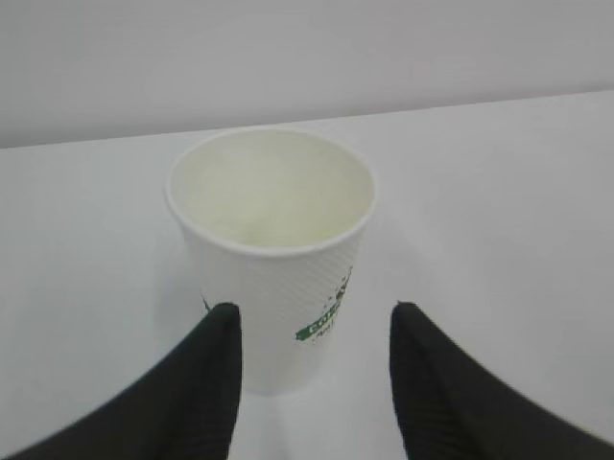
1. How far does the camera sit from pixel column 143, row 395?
7.7 centimeters
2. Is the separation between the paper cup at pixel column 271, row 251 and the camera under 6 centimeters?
no
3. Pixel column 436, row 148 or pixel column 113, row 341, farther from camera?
pixel column 436, row 148
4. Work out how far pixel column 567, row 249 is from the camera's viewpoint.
33.0 centimeters
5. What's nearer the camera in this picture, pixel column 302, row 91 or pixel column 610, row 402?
pixel column 610, row 402
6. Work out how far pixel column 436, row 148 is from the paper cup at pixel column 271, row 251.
31.7 centimeters
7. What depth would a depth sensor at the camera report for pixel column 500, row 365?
25.5 centimeters
